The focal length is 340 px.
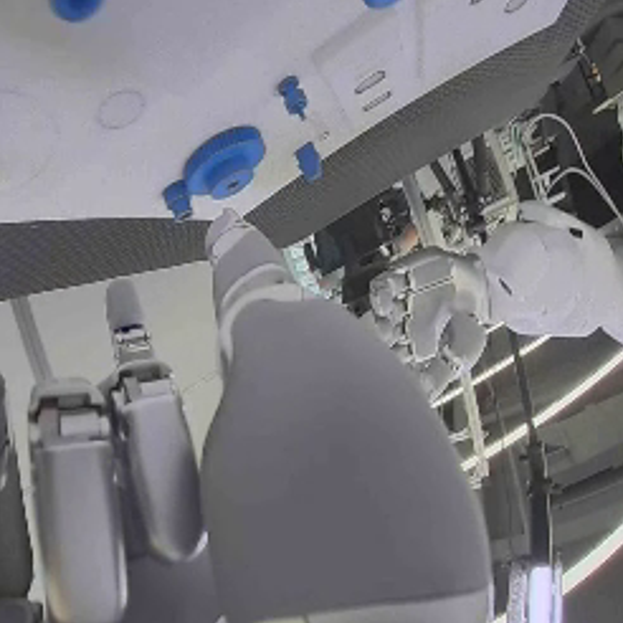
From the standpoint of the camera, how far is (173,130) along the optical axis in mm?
180

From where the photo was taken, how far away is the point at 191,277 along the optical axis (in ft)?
3.946

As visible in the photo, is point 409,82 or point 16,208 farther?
point 409,82

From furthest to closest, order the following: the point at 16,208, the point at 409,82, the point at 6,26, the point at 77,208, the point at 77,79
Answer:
the point at 409,82, the point at 77,208, the point at 16,208, the point at 77,79, the point at 6,26

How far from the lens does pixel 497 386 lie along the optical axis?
12.119 ft

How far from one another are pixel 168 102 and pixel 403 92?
0.214 metres

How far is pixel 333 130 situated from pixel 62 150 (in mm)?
230

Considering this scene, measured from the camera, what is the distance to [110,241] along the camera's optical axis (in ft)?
0.900

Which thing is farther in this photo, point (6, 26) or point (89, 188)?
point (89, 188)

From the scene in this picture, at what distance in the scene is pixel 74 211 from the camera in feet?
0.624

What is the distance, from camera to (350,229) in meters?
2.053

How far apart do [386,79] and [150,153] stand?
176 mm

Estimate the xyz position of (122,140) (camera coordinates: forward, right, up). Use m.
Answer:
(0.158, -0.098, 0.077)

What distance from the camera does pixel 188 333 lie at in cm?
118.0

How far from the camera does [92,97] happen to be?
118 millimetres

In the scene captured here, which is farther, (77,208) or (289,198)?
(289,198)

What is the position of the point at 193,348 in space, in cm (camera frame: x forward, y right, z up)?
(117.8, -42.2, -10.6)

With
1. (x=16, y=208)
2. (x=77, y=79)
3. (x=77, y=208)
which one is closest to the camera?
(x=77, y=79)

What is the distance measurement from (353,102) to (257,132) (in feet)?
0.266

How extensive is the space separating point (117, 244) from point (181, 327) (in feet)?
3.045

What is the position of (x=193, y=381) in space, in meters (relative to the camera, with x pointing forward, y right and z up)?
(1.142, -0.411, -0.197)

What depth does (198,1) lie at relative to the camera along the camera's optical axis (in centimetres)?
10.9

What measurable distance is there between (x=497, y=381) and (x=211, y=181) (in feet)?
13.692
